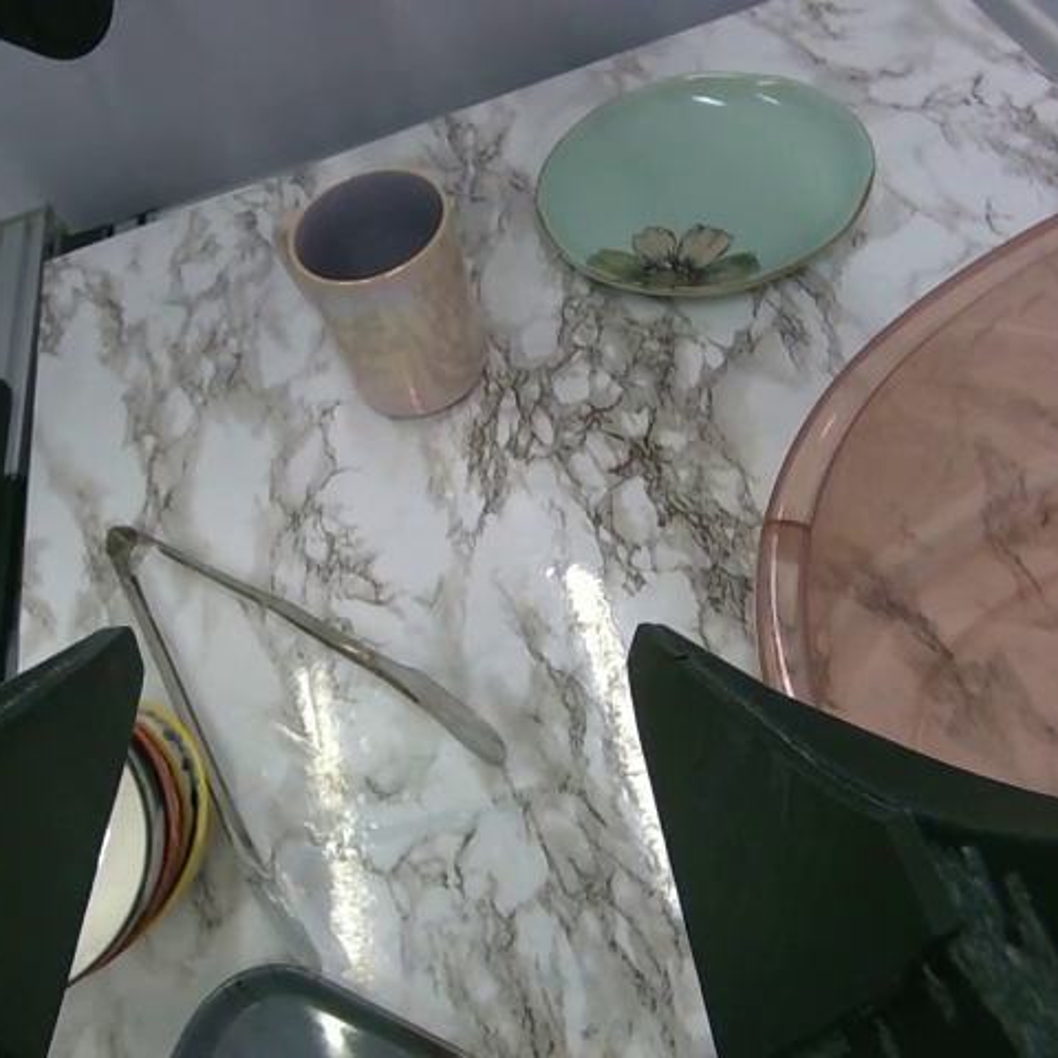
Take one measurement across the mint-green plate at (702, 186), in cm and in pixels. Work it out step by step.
Actual size ≈ 19.5 cm
Edge pixels: (549, 236), (865, 131)
Size in pixels = √((865 − 549)² + (236 − 131)²) = 333 px
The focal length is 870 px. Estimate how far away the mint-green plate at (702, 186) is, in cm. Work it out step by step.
Depth = focal length × actual size ÷ size in pixels = 870 × 19.5 ÷ 333 = 50.9 cm
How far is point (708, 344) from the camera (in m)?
0.50
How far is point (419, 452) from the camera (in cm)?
51.2
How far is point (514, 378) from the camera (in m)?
0.52
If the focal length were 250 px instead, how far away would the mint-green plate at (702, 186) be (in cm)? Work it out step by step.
Depth = focal length × actual size ÷ size in pixels = 250 × 19.5 ÷ 333 = 14.6 cm
